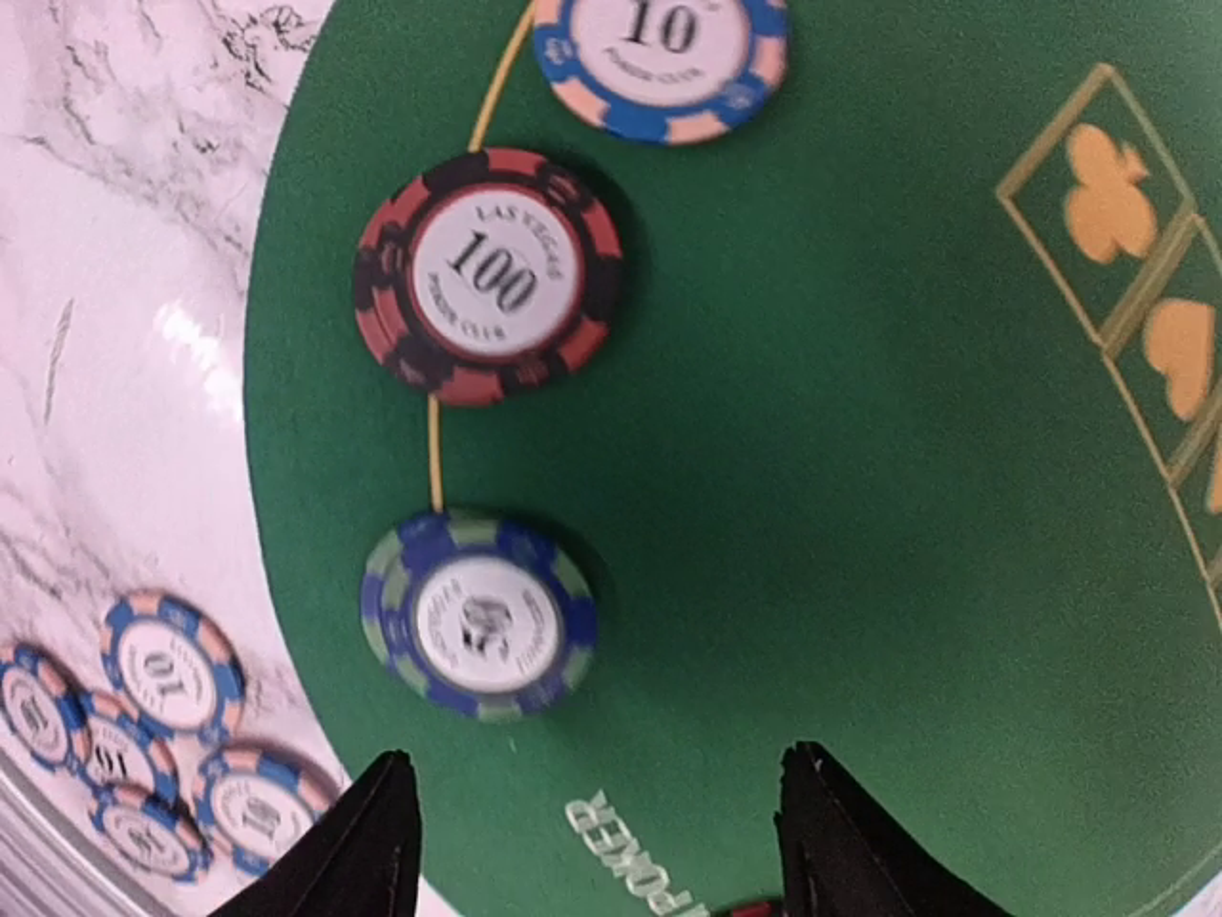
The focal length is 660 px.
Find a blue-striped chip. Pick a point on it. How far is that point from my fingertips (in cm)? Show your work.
Where the fingertips would meet: at (603, 787), depth ≈ 9.4 cm
Blue-striped chip: at (478, 610), depth ≈ 11.5 cm
Forward = object depth − fingertip depth = 11.5 − 9.4 = 2.1 cm
Right of the fingertips ≈ -2.2 cm
Down from the fingertips ≈ -2.4 cm
Total distance = √(forward² + right² + down²) = √(2.1² + (-2.2)² + (-2.4)²) = 3.9 cm
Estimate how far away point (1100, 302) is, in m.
0.11
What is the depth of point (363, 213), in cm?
10.6
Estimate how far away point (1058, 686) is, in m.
0.13
